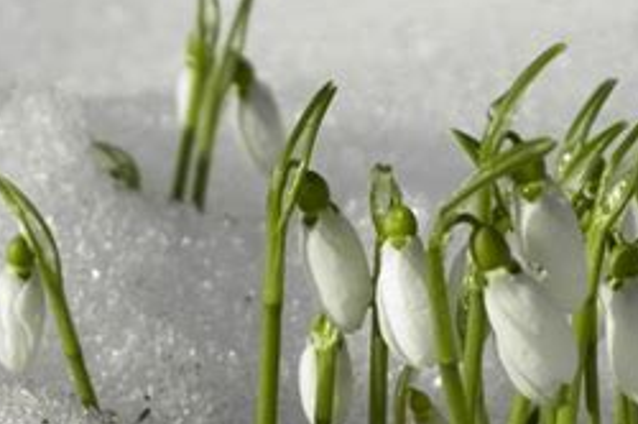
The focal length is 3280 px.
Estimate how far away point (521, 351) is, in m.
0.471
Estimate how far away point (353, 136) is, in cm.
67.4
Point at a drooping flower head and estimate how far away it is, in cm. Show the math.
Position in the image: (524, 323)
Edges: (481, 228), (555, 399)
Apparent size = sqrt((555 - 481)**2 + (399 - 228)**2) = 186 px
Physical size ~ 2.7 cm
Distance from the camera = focal length * physical size / apparent size = 3280 * 2.7 / 186 = 47.6 cm
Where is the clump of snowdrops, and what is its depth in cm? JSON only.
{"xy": [486, 297], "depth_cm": 47.1}
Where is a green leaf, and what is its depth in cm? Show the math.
Position in the image: (493, 174)
Edges: (440, 213), (549, 139)
Apparent size = sqrt((549 - 440)**2 + (213 - 139)**2) = 132 px
Physical size ~ 1.9 cm
Distance from the camera = focal length * physical size / apparent size = 3280 * 1.9 / 132 = 47.2 cm
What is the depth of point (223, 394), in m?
0.574
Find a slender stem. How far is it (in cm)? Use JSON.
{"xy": [269, 356], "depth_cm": 51.6}
